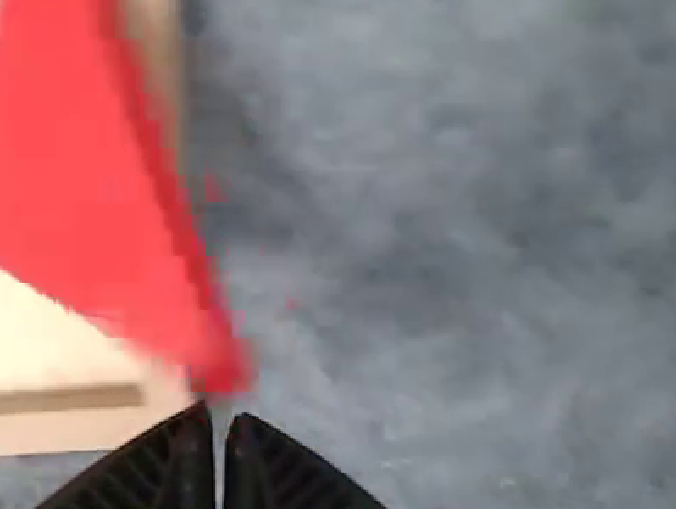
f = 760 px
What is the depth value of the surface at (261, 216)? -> 152 millimetres
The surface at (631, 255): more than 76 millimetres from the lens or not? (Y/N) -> Y
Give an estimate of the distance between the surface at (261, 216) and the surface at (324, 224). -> 13 millimetres
